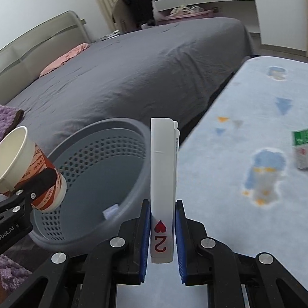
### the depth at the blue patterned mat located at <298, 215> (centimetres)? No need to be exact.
about 16 centimetres

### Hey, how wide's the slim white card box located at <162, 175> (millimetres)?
about 15 millimetres

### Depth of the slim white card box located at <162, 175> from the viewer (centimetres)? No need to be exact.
about 11 centimetres

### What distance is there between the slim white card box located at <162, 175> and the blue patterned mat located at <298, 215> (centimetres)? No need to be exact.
about 16 centimetres

